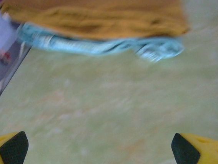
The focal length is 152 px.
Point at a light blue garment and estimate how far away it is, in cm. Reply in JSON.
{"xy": [102, 47], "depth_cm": 31.0}
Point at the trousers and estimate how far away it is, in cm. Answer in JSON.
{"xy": [95, 12], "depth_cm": 27.1}
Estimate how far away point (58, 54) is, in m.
0.345
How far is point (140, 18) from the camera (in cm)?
25.8
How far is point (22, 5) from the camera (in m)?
0.302
